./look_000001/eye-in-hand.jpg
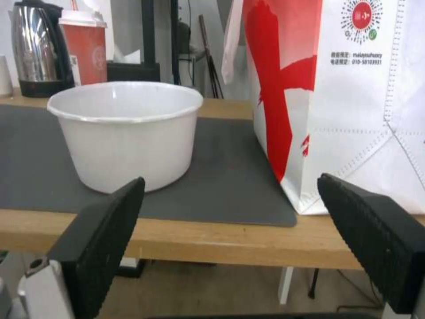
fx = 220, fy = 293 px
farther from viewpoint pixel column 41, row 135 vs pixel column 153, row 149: Pixel column 41, row 135
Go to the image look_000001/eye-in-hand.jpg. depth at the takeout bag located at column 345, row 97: 25.8 cm
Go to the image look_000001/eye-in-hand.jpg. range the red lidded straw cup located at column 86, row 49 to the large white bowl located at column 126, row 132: 28.2 cm
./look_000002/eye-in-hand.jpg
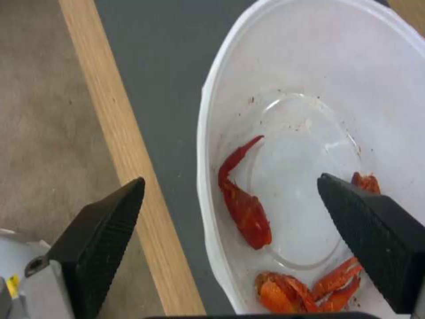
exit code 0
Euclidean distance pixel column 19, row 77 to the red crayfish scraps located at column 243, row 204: 122.0 cm
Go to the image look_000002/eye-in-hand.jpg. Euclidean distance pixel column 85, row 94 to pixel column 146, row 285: 70.3 cm
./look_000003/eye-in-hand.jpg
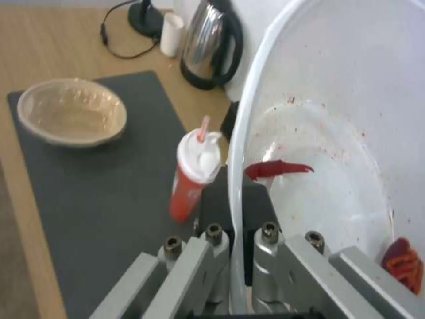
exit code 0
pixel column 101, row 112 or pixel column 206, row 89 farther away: Pixel column 206, row 89
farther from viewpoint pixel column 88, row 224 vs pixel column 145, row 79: Pixel column 145, row 79
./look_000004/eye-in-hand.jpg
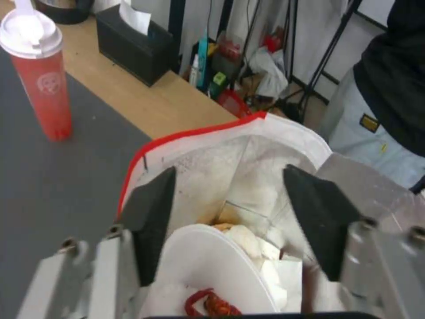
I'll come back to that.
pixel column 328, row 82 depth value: 265.7 cm
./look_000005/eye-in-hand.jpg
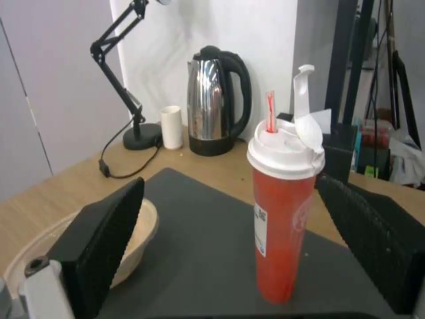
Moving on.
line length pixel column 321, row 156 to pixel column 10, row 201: 72.1 cm
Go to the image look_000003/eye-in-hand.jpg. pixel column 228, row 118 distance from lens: 70.6 cm
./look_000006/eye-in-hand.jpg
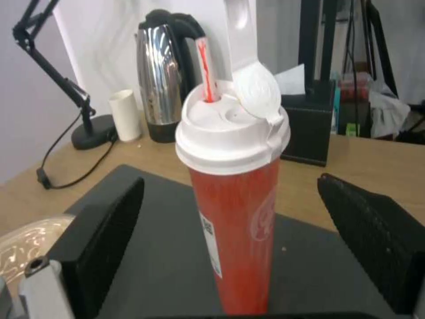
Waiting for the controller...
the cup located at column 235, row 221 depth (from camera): 16.4 cm
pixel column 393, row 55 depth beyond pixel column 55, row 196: 180.4 cm
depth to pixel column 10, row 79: 82.5 cm
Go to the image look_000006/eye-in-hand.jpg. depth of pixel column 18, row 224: 43.0 cm
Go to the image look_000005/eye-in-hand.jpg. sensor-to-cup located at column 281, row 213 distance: 25.0 cm
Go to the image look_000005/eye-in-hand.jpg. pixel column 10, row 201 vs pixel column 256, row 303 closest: Pixel column 256, row 303
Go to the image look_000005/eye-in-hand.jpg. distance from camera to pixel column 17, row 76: 86.2 cm
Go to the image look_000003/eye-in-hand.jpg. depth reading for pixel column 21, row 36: 60.6 cm
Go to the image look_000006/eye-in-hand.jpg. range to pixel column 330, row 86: 45.0 cm
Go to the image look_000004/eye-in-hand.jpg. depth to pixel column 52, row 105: 44.0 cm
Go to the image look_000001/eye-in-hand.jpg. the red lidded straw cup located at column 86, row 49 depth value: 44.6 cm
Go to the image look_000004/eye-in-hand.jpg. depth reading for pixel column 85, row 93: 59.1 cm
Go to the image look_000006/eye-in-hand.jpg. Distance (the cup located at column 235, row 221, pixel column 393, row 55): 298.8 cm
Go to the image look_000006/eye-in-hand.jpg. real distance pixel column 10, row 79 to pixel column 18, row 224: 65.0 cm
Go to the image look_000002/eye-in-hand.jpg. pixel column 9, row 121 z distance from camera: 91.7 cm
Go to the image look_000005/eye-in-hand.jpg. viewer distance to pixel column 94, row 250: 7.9 cm
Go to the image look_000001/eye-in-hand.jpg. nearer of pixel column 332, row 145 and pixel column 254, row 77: Pixel column 332, row 145
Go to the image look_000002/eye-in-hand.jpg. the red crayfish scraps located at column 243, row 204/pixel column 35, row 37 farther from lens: Pixel column 35, row 37
